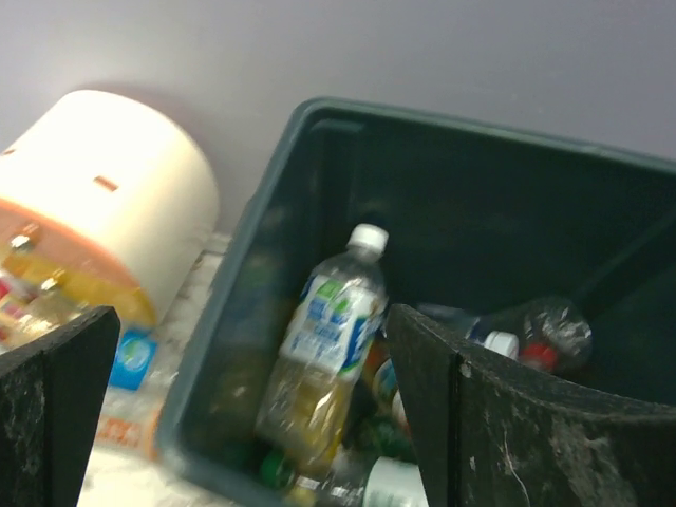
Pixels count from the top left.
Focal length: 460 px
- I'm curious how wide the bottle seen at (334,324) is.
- 64mm.
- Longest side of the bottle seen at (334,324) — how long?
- 201mm.
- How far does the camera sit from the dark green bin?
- 350mm.
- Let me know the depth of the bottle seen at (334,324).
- 364mm.
